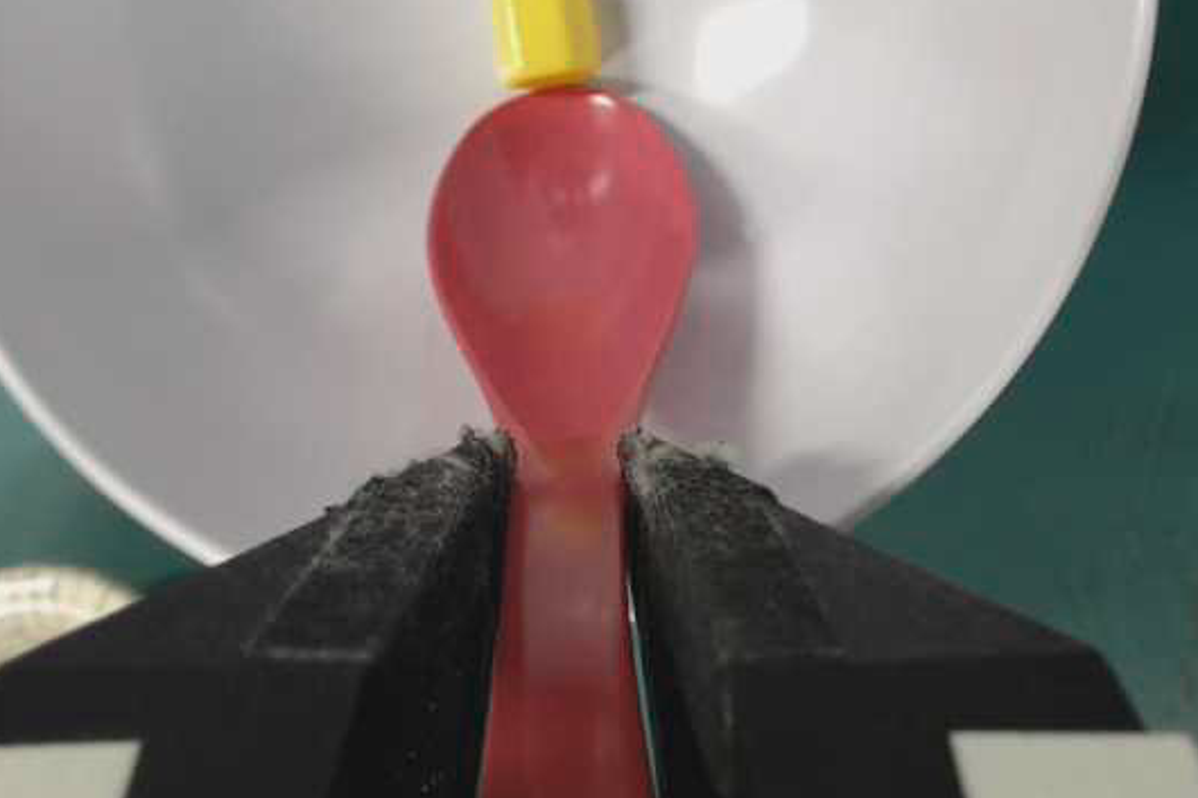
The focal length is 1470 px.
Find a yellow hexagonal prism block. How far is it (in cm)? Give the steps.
Position in the image: (548, 25)
Edges: (493, 30), (602, 30)
Size in pixels = 602 - 493 = 109 px
Actual size ~ 1.6 cm
Depth = focal length * actual size / size in pixels = 1470 * 1.6 / 109 = 21.6 cm
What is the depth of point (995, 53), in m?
0.18
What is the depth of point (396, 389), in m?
0.21
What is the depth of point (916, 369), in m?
0.17
